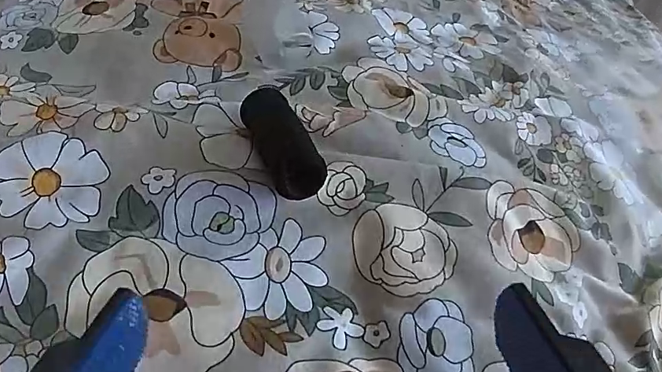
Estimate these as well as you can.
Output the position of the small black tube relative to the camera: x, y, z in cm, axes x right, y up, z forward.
[-2.3, 0.7, 27.3]
